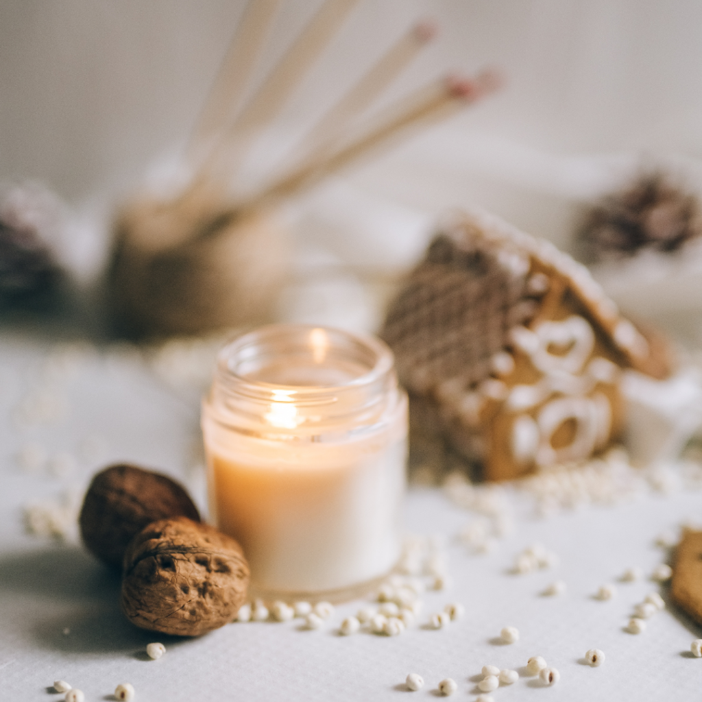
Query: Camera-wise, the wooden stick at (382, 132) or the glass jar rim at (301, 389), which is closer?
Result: the glass jar rim
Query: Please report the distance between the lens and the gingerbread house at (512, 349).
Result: 39.7 cm
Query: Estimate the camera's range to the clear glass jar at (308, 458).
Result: 33.9 cm
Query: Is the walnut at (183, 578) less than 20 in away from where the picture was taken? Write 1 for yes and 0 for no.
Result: 1
